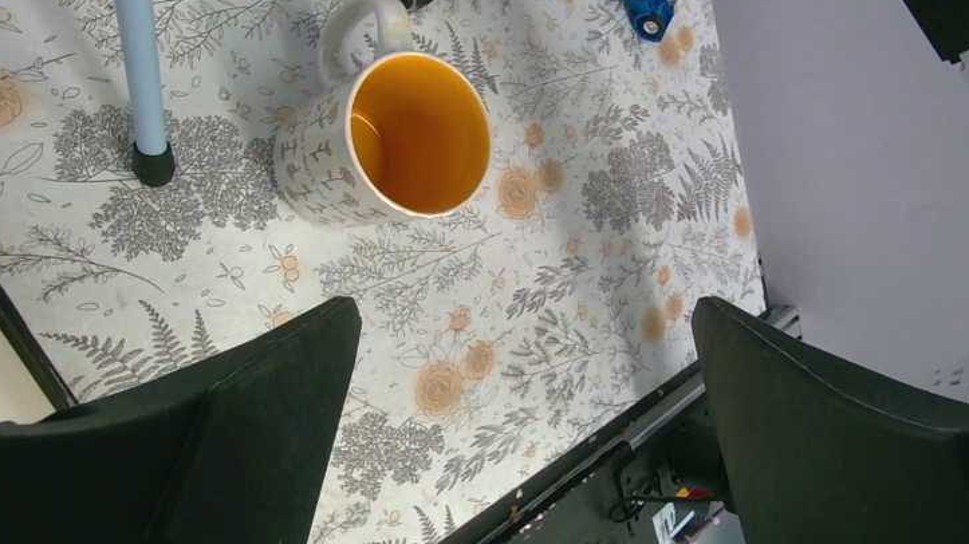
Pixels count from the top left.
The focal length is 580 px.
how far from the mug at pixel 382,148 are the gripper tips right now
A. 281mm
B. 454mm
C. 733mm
A
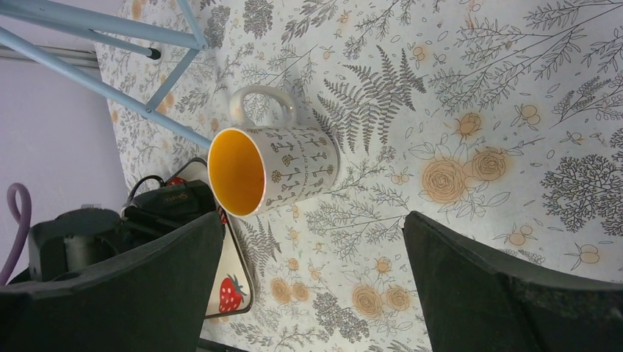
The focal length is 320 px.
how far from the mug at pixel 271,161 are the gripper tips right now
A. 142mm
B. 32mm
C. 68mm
A
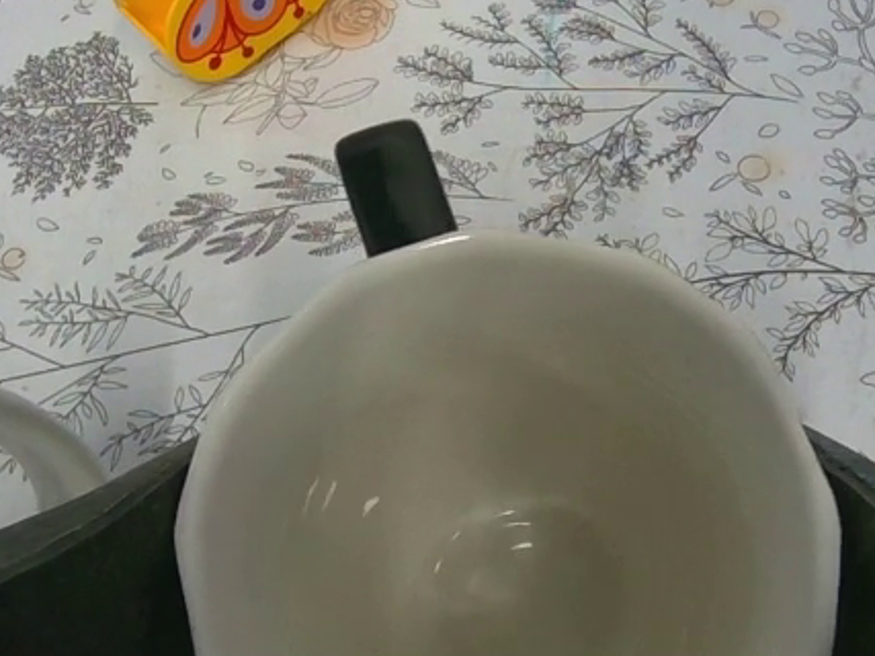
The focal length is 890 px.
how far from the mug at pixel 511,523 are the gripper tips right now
15mm.
